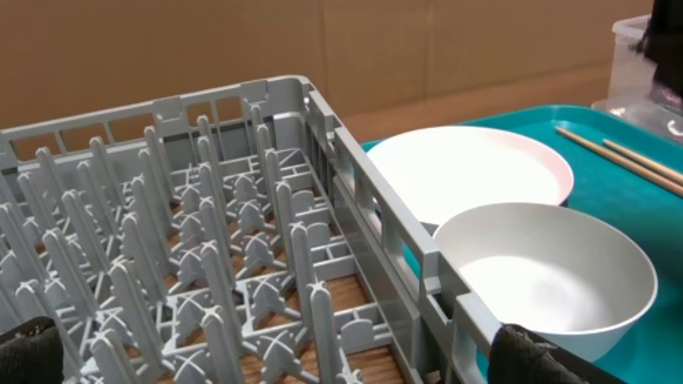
How far in front of the end effector tip, along its axis, is the white bowl at (558, 271) in millimeters?
177
How far in front of the end effector tip, along its axis, is the grey dish rack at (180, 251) in millimeters?
250
Gripper needs to go left or right to reach the grey dish rack?
left
how much left or right till im lined up with the white bowl at (558, 271)
I need it in millimeters. Use signs: + is left.
-194
